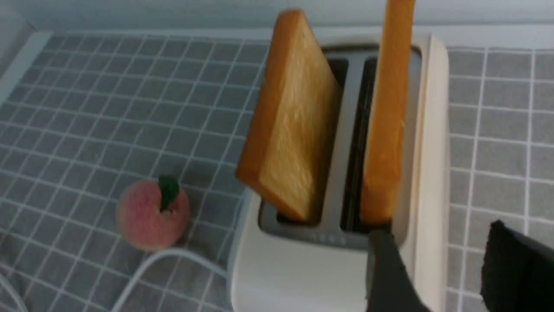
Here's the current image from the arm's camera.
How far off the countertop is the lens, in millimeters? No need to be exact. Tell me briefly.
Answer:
The camera is at 381 millimetres.
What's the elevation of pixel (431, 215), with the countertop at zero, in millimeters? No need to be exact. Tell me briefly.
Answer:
Its height is 153 millimetres.
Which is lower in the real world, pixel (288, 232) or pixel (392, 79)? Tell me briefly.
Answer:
It's pixel (288, 232).
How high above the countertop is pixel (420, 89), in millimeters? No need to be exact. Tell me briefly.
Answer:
It's 165 millimetres up.
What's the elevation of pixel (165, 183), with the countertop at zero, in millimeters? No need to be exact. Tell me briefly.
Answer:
It's 49 millimetres up.
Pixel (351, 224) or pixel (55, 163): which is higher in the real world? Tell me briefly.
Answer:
Pixel (351, 224) is higher.
